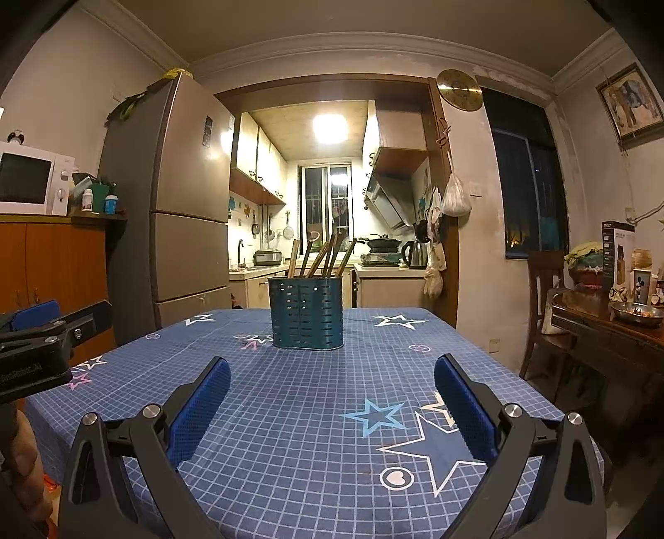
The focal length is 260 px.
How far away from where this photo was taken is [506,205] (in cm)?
135.5

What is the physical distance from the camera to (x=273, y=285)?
493 millimetres

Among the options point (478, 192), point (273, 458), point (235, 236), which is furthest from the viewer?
point (235, 236)

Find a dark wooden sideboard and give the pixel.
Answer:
(610, 331)

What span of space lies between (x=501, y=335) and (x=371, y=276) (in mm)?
993

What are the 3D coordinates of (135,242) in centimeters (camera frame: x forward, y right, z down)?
(81.3, -79.5, -16.3)

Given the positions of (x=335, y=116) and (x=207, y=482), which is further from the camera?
(x=335, y=116)

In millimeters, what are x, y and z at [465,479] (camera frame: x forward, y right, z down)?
(139, 110, 160)

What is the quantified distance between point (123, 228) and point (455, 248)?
1726 millimetres

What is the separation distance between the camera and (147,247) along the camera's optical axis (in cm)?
80.2

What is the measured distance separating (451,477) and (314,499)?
0.365 feet

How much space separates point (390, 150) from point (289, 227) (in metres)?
2.214

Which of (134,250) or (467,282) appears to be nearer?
(134,250)

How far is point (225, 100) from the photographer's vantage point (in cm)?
141.0

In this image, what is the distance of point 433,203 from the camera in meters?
1.462

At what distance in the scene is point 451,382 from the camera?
0.091 m

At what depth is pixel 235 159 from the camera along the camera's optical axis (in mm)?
1857

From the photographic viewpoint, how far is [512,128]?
4.303 ft
